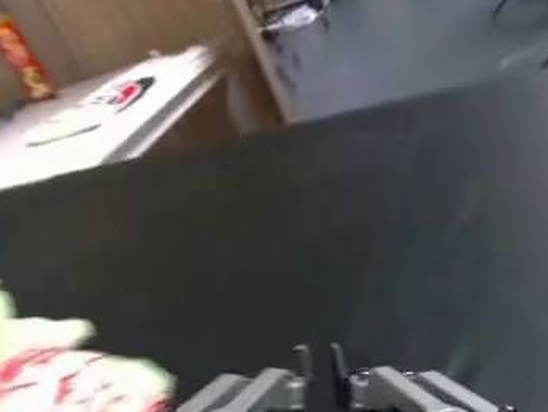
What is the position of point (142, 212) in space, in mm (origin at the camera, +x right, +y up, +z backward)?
(-127, -7, -513)

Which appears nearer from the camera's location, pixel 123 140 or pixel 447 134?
pixel 447 134

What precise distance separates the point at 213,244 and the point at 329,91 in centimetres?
278.6

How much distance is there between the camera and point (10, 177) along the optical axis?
2.833 ft

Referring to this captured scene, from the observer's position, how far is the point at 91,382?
24.5 centimetres

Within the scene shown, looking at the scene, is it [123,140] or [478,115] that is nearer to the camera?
[478,115]

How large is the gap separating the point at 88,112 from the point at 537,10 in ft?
8.90

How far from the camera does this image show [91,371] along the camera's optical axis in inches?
9.92

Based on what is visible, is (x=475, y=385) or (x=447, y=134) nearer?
(x=475, y=385)

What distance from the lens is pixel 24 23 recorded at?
1503 mm

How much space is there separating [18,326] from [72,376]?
152 millimetres

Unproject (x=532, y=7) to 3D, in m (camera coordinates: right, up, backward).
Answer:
(1.430, 1.093, -2.877)

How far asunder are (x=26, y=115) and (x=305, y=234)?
111.0 centimetres

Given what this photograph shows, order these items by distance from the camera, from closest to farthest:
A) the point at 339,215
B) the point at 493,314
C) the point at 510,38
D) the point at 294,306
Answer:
the point at 493,314 → the point at 294,306 → the point at 339,215 → the point at 510,38

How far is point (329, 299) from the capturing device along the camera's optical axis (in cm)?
30.1

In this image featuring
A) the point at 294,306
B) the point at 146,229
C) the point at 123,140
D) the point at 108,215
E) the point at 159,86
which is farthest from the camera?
the point at 159,86

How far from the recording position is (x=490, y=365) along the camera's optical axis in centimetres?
22.2

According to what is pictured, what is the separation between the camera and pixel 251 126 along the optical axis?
1.25m

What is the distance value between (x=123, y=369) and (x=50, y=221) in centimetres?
39.2

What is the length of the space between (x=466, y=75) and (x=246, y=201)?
7.649 ft

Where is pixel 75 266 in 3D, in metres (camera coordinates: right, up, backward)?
(-0.179, -0.055, -0.475)

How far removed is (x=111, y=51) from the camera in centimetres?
150.4

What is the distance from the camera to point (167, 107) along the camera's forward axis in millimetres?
938
